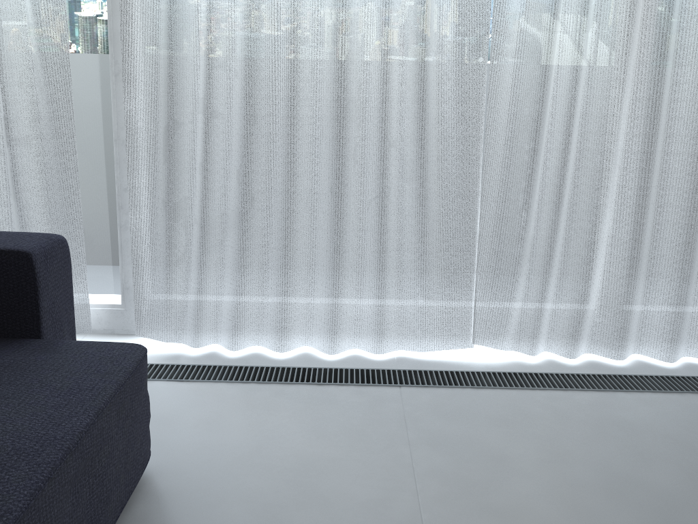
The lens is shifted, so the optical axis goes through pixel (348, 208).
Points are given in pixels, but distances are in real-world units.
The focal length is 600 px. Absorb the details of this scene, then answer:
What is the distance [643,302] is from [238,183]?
4.55 feet

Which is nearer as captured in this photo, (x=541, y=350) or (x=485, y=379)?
(x=485, y=379)

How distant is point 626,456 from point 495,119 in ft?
3.24

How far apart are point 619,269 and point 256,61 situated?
133cm

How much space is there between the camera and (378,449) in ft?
4.83

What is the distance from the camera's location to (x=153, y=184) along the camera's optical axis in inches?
75.7

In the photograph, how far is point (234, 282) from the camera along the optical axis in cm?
194

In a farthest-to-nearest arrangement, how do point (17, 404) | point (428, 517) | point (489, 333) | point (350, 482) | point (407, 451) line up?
point (489, 333), point (407, 451), point (350, 482), point (428, 517), point (17, 404)

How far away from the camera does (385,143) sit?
1861 millimetres

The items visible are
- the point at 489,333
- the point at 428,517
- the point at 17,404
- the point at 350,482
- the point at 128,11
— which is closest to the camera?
the point at 17,404

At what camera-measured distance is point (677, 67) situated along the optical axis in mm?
1871

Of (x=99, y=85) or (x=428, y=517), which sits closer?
(x=428, y=517)

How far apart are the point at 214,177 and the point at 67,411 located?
0.97 meters

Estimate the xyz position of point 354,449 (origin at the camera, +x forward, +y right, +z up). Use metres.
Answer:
(1.47, 0.01, -0.59)

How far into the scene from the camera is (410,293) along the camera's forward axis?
197 cm

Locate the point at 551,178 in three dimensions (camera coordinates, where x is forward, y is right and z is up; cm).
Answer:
(191, 64, 9)

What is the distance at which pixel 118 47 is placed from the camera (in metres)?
1.94

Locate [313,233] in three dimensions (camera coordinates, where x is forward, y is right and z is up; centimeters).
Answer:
(197, -11, -8)

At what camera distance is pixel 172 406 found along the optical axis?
1653 mm

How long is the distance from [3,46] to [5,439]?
4.40 ft

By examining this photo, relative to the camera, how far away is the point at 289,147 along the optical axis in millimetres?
1865

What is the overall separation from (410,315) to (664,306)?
2.73 feet

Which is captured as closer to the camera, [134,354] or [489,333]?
[134,354]
